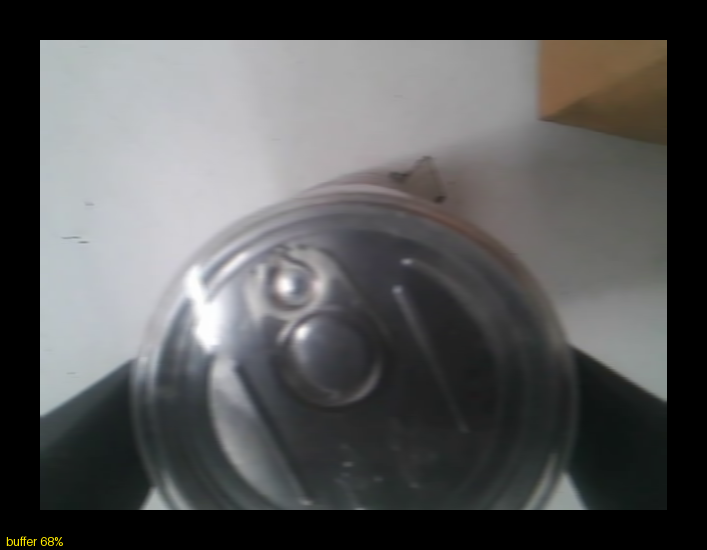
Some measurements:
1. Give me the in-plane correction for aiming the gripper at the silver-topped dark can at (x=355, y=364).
Left: 0.1 centimeters / up: 2.5 centimeters
